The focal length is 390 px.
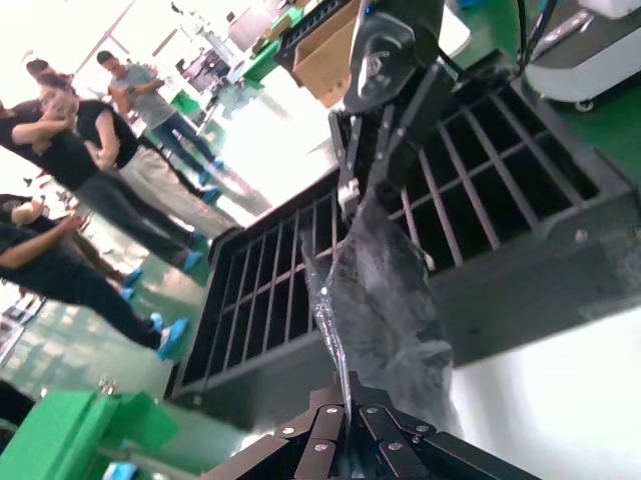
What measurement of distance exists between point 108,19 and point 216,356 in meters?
7.695

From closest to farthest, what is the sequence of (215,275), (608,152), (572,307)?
(572,307), (215,275), (608,152)

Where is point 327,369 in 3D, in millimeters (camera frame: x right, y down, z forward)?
(10, 155, 463)

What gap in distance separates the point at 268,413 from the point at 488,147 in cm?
45.5

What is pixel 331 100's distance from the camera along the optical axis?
1248mm

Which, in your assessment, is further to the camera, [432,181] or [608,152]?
[608,152]

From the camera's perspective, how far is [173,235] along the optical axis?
2.986m

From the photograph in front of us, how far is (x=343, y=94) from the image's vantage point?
1232 mm

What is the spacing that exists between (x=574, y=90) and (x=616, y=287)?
53.50 inches

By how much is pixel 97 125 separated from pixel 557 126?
2463mm

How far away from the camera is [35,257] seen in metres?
1.970

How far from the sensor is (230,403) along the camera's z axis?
52.3cm

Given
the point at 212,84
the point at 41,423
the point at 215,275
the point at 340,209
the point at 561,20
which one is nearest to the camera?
the point at 340,209

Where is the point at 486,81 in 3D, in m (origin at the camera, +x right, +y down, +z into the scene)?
(0.230, -0.216, 0.536)

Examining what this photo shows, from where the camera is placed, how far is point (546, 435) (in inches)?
14.63

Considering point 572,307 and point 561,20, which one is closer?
point 572,307

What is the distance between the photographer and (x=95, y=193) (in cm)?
237.9

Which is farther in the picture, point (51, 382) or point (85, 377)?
point (51, 382)

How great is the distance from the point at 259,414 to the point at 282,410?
0.036m

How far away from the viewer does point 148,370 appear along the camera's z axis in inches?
99.28

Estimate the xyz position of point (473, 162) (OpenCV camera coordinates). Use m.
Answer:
(0.205, -0.101, 0.520)

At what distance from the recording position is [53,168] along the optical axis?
221.5 centimetres

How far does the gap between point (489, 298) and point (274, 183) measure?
9.225 ft
